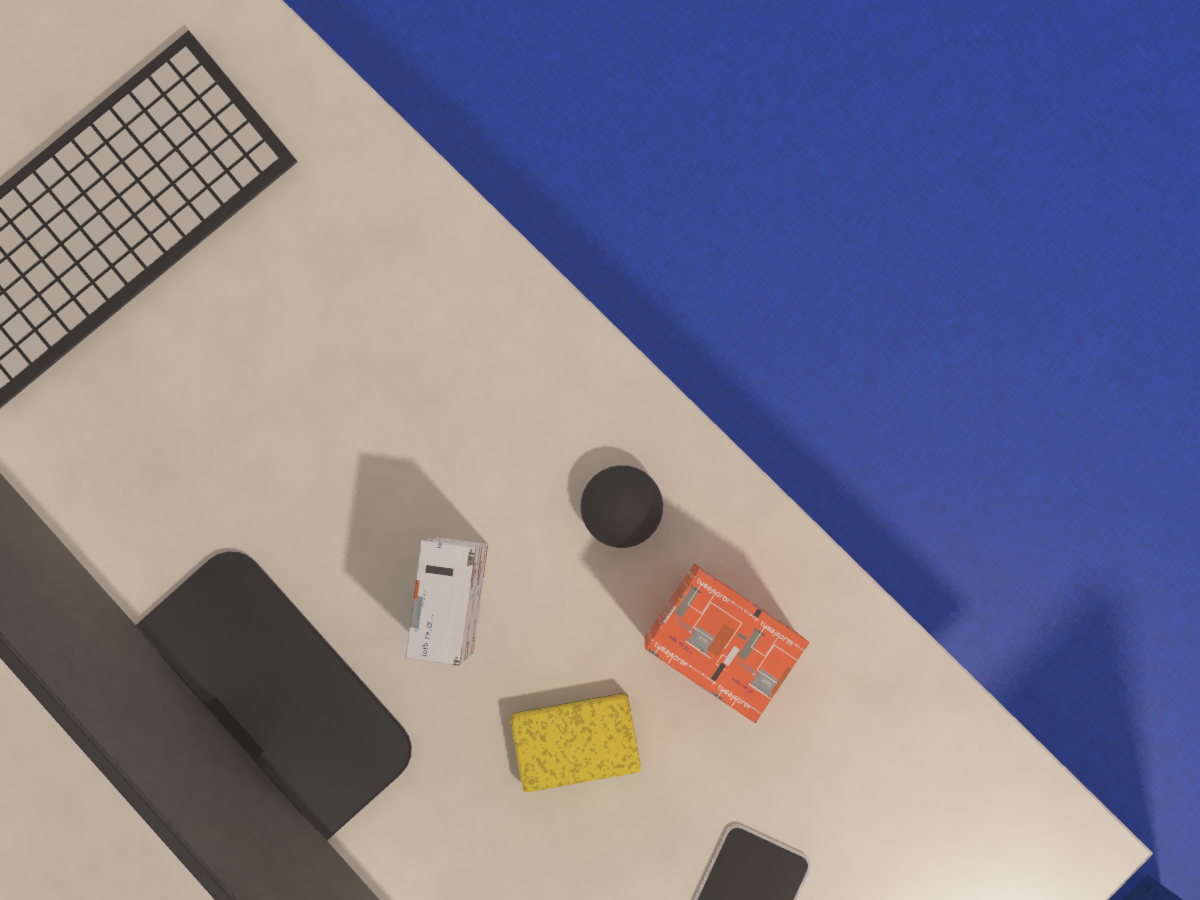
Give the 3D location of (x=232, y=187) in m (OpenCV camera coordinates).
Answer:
(-0.280, -0.200, 2.038)

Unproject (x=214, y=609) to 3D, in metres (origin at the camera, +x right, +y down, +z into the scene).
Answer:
(-0.294, 0.122, 2.038)

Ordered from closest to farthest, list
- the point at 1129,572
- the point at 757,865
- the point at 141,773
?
1. the point at 141,773
2. the point at 757,865
3. the point at 1129,572

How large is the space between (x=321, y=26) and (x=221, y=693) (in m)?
0.935

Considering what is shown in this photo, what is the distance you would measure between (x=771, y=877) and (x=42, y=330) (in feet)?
2.276

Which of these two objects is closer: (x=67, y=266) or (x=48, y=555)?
(x=48, y=555)

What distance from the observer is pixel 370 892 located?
6.260 feet

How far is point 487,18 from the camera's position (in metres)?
2.735

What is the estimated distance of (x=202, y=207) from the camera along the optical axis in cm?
203.8

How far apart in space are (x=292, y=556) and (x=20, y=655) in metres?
0.501

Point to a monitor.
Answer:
(190,742)

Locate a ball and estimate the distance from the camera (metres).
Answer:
(621,506), 1.983 metres

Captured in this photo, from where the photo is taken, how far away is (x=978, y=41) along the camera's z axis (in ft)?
8.949

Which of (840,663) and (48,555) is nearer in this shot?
(48,555)

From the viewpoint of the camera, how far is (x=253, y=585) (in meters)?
2.038

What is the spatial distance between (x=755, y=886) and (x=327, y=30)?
1.113 m

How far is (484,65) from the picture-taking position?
2734 mm

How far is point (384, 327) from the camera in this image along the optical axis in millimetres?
2051

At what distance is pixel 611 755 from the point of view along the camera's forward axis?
6.578ft
